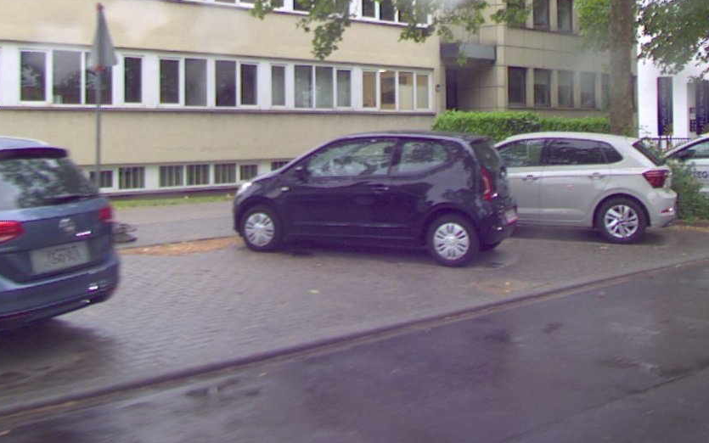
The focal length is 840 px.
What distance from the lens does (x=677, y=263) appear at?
9.98 meters

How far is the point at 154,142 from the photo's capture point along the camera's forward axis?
21.1 meters

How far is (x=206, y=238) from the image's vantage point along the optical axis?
11.1 m

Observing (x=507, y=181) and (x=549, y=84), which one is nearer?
(x=507, y=181)

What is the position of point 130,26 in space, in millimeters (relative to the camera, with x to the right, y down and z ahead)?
(-5619, -4660, 20382)

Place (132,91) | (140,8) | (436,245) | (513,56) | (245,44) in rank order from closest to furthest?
(436,245)
(140,8)
(245,44)
(132,91)
(513,56)

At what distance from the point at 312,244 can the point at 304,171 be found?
1.23 m

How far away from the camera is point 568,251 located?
34.9 ft

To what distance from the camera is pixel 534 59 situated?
102ft

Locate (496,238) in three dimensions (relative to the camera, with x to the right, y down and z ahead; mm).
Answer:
(1578, 158, 9700)

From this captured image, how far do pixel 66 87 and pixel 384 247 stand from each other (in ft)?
61.9

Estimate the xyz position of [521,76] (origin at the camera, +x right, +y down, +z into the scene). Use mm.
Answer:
(6560, -5512, 33340)

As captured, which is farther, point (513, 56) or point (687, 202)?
point (513, 56)

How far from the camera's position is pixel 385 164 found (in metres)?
9.93

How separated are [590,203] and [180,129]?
1277cm

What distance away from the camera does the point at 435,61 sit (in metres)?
28.6

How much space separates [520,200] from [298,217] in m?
2.62

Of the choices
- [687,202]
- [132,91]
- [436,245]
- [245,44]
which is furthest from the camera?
[132,91]

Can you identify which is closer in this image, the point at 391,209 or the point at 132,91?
the point at 391,209

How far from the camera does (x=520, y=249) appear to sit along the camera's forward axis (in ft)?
35.2

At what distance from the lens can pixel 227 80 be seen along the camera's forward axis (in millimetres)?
30535

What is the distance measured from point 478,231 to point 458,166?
0.71 m

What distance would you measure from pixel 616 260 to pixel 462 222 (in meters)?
1.83
